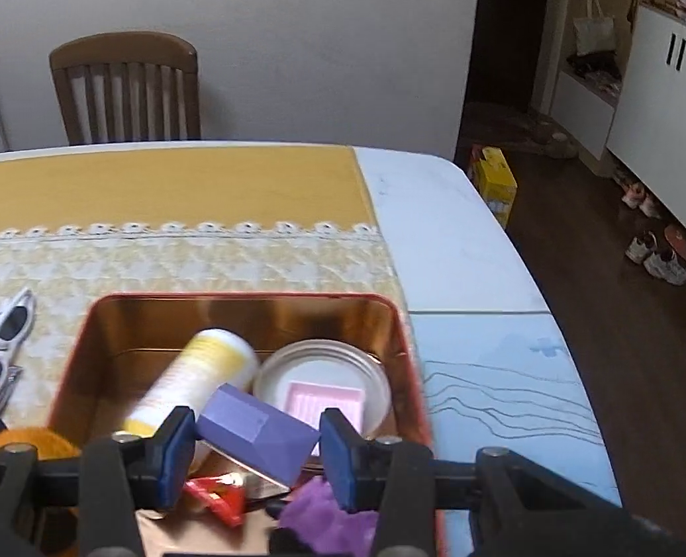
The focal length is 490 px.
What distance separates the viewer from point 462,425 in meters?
0.300

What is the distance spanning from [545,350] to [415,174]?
0.858 feet

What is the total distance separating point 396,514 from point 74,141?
1.354m

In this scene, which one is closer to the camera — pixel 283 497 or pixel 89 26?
pixel 283 497

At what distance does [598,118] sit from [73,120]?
2436 mm

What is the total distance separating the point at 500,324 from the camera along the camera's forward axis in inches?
14.75

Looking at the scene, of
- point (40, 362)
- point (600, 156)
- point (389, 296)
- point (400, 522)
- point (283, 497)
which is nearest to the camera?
point (400, 522)

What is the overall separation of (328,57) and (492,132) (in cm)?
163.2

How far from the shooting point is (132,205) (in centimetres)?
45.0

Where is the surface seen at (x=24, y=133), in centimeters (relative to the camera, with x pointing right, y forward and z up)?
(-86.9, 112.8, 42.4)

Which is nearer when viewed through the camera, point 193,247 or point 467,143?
point 193,247

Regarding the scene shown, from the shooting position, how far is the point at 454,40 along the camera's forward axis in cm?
114.7

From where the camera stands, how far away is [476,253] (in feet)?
1.452

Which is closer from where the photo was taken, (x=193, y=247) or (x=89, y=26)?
(x=193, y=247)

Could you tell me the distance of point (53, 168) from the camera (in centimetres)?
50.3

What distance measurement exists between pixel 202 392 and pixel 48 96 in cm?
122.2

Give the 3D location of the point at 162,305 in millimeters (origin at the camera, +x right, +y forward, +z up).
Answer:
(-106, 277, -15)

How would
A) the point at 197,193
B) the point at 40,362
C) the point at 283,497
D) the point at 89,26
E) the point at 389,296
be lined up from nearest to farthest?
the point at 283,497 < the point at 40,362 < the point at 389,296 < the point at 197,193 < the point at 89,26

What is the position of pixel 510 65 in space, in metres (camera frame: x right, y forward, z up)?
(1.059, 2.695, 1.290)

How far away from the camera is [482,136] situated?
7.994 ft

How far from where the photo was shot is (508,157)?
236.2cm

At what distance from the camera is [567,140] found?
2473 mm

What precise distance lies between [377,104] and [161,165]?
0.853m
